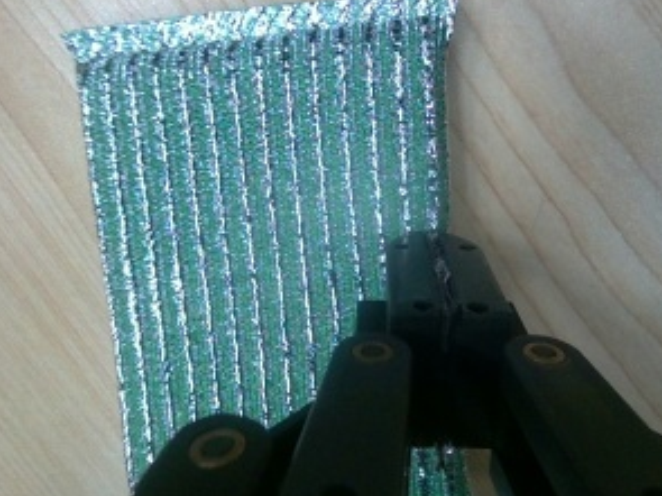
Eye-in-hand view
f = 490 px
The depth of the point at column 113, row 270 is 5 inches.
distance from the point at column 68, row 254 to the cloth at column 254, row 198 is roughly 3 inches
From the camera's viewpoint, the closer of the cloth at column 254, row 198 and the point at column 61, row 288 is the cloth at column 254, row 198.
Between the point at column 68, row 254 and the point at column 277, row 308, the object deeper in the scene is the point at column 68, row 254.
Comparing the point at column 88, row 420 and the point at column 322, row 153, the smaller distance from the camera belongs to the point at column 322, row 153.
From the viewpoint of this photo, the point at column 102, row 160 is 5 inches away.
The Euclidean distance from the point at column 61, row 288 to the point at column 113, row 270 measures 1 inch.
